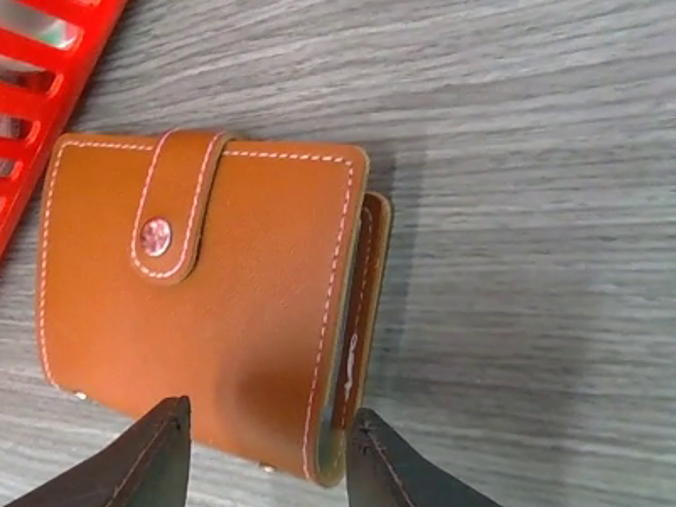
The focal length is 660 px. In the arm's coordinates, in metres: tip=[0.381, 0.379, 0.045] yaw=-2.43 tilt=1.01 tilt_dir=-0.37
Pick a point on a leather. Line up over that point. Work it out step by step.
Leather: at (225, 322)
Spot straight below the gripper: (279, 419)
Gap right in the picture ≈ -0.015 m
Gap up in the picture ≈ 0.022 m
Picture right, in the arm's axes = (cos(yaw), sin(yaw)) = (cos(-2.43), sin(-2.43)) = (-0.757, -0.653)
Picture up, in the arm's axes = (-sin(yaw), cos(yaw)) = (0.653, -0.757)
Move = gap right · picture right + gap up · picture up = -0.015 · (-0.757, -0.653) + 0.022 · (0.653, -0.757) = (0.026, -0.007) m
New position = tip + move = (0.381, 0.379) + (0.026, -0.007) = (0.407, 0.372) m
Length of the move = √(0.026² + (-0.007)²) = 0.027 m
Lined up to begin with (within 0.02 m)? 0.027 ≥ 0.02, so no
